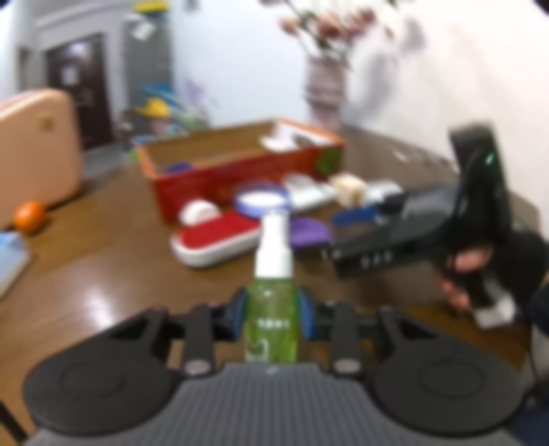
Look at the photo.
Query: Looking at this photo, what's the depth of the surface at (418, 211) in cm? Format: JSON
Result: {"answer_cm": 17.6}
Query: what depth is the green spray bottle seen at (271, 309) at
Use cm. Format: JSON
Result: {"answer_cm": 12.0}
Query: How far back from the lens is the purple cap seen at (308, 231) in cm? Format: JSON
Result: {"answer_cm": 28.2}
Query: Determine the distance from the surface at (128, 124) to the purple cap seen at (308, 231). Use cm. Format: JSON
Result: {"answer_cm": 404.1}
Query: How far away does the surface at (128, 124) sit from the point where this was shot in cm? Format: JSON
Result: {"answer_cm": 324.3}
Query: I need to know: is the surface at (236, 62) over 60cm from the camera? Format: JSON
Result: {"answer": true}
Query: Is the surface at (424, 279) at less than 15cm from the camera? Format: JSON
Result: {"answer": false}
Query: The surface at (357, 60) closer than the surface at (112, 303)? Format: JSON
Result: {"answer": false}
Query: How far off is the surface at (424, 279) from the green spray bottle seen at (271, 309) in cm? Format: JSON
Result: {"answer_cm": 20.5}
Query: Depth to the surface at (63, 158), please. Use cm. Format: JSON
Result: {"answer_cm": 36.2}
